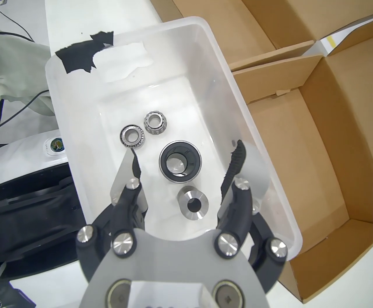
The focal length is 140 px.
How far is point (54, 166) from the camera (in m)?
0.426
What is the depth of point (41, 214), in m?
0.435
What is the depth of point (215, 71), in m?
0.172
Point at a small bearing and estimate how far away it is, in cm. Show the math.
Location: (133, 136)
Edges: (120, 133), (143, 138)
Span in the image = √((143 - 120)² + (138 - 133)²) = 24 px
Physical span ≈ 3.7 cm
Depth = focal length × physical span / span in the image = 140 × 3.7 / 24 = 21.6 cm
